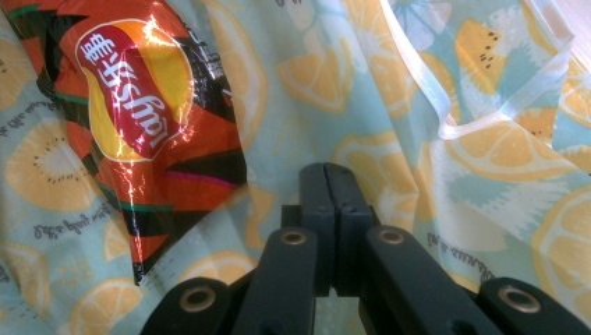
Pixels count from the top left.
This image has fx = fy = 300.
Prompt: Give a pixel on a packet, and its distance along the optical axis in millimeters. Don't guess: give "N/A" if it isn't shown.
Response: (140, 119), 97 mm

